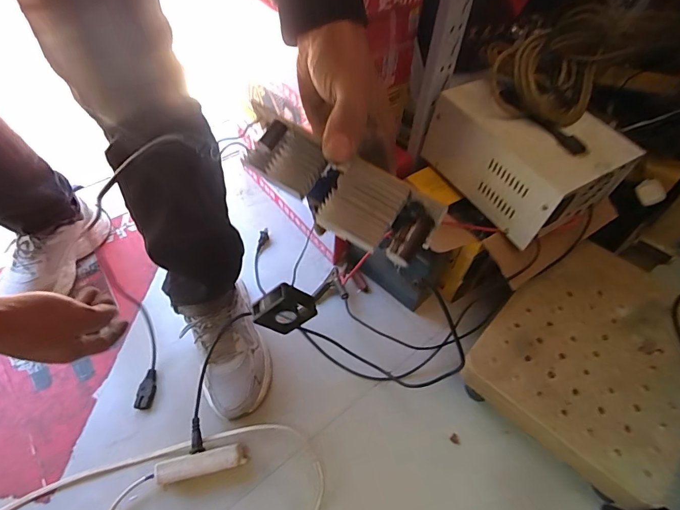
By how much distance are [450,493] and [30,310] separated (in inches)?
23.57

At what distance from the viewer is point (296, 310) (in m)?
0.482

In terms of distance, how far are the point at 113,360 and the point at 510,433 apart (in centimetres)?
68.4

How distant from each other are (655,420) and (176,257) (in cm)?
72.6

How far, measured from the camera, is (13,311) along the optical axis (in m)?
0.346

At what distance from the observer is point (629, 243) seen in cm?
76.5

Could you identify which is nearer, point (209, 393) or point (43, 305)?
point (43, 305)

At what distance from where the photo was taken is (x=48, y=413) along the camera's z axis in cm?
62.9

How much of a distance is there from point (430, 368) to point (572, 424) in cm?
22.0

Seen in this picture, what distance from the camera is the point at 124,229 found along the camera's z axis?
86.5 cm

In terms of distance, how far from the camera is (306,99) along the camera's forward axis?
0.345 meters

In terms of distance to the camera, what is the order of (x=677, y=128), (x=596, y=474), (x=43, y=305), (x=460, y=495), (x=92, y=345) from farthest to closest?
(x=677, y=128) > (x=460, y=495) > (x=596, y=474) > (x=92, y=345) > (x=43, y=305)

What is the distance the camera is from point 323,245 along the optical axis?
2.771 ft

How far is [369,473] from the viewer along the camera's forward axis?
0.621 meters

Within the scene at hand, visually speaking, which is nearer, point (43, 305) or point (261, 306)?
point (43, 305)

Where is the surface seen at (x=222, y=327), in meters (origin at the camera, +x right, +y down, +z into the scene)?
(-0.188, 0.115, 0.627)

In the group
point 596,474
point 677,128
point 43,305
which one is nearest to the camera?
point 43,305

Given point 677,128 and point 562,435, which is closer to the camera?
point 562,435

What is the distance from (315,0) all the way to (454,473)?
0.648 metres

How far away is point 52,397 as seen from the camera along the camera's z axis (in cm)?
64.4

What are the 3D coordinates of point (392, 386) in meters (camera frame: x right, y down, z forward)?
(0.091, 0.229, 0.678)

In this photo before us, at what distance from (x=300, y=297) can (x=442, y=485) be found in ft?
1.277

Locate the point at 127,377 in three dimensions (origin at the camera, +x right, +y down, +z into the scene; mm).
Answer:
(-357, 206, 662)
